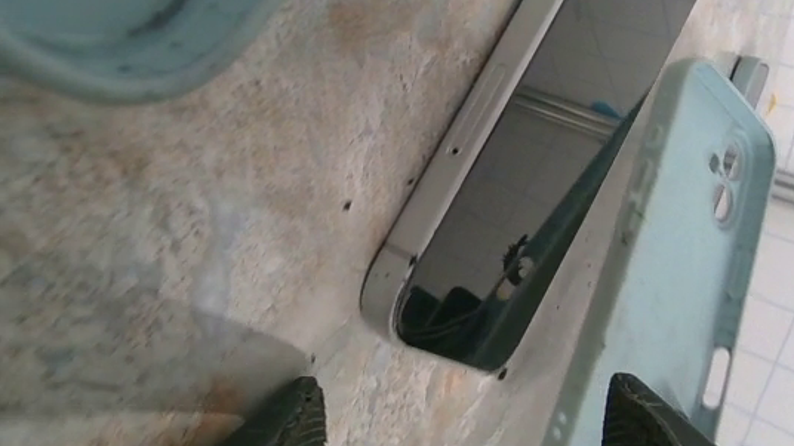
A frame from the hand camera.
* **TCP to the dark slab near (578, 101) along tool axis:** 6.7 cm
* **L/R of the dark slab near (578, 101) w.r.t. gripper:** right
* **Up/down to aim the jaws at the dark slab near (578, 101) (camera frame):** up
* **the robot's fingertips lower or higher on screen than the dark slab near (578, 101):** lower
